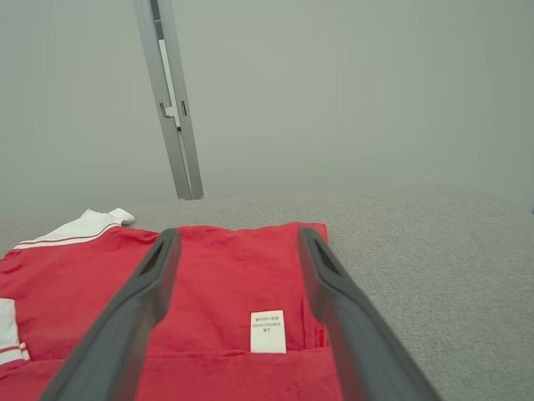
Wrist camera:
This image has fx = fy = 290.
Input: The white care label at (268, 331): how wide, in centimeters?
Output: 2.5 centimeters
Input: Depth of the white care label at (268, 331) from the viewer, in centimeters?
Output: 22.2 centimeters
